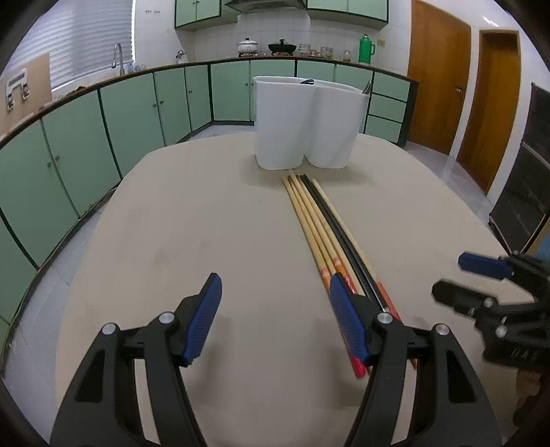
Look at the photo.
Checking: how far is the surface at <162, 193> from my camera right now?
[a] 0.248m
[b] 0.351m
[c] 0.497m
a
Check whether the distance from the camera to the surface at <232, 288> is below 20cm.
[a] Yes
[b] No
a
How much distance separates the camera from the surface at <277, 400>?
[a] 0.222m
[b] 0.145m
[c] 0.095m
c
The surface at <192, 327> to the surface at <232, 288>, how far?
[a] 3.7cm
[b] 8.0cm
b
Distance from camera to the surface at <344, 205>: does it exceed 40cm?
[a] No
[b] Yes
a
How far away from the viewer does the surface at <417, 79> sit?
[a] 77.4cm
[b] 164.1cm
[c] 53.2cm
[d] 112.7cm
b
